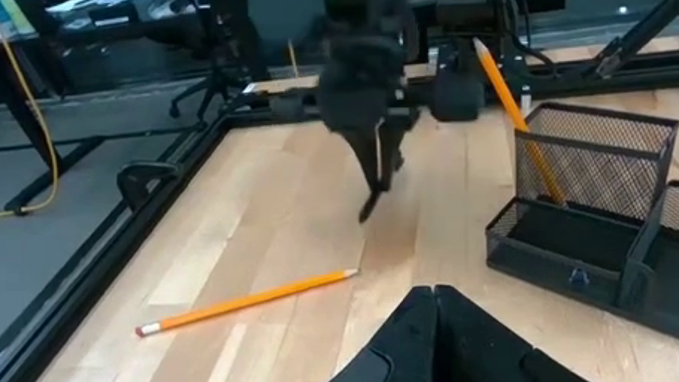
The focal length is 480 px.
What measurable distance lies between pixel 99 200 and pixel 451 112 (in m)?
2.428

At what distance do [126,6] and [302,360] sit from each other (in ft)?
6.798

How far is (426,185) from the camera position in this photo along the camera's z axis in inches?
19.94

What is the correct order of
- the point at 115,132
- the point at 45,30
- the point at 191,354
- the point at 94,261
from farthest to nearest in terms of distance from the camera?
the point at 115,132, the point at 45,30, the point at 94,261, the point at 191,354

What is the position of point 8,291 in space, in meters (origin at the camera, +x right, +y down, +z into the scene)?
(-1.288, 0.398, 1.973)

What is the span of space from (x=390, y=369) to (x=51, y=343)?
0.436 metres

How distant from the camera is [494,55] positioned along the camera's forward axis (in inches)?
23.81

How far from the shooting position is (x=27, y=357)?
393 mm

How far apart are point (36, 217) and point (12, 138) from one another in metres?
1.380

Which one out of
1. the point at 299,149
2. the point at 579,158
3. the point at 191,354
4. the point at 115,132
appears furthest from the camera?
the point at 115,132

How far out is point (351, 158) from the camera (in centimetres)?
58.8

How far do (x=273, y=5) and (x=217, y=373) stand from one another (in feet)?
0.867

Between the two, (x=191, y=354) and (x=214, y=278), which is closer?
(x=191, y=354)

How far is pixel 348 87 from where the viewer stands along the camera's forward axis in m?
0.359

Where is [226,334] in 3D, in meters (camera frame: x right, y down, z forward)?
(-0.090, 0.115, 0.388)

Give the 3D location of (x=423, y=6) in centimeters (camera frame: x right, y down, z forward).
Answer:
(14.9, -32.3, 86.3)

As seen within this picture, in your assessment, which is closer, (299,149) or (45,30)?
(299,149)

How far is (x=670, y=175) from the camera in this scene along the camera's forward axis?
0.434m

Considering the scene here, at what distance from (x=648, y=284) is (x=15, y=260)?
8.085 ft

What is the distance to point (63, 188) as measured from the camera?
105.12 inches

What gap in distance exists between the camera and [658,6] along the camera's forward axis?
0.539 m

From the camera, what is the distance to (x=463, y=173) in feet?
1.678

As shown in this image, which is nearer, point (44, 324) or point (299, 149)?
point (44, 324)
